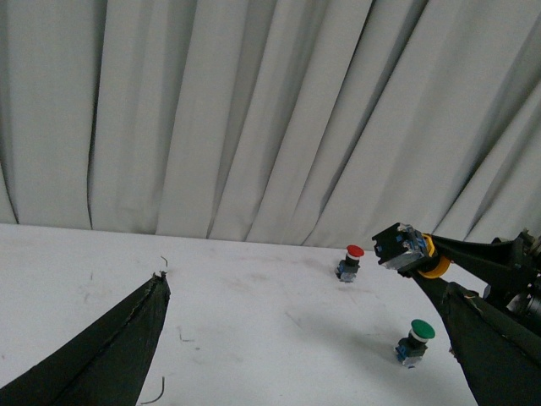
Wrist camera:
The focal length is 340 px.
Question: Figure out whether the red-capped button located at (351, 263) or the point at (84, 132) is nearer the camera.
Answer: point at (84, 132)

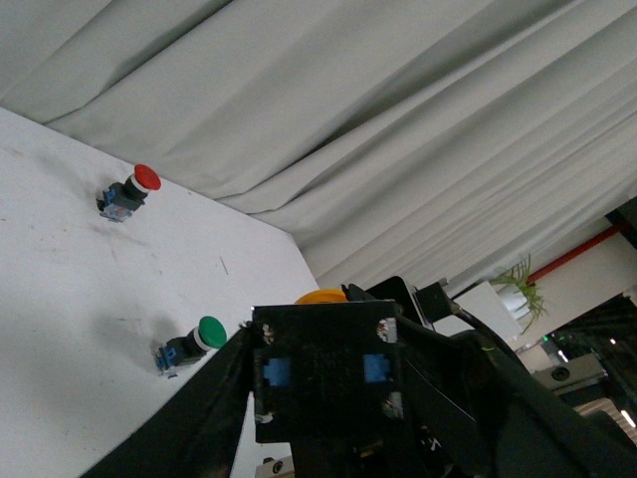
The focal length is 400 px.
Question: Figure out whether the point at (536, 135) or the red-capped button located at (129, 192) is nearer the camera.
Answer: red-capped button located at (129, 192)

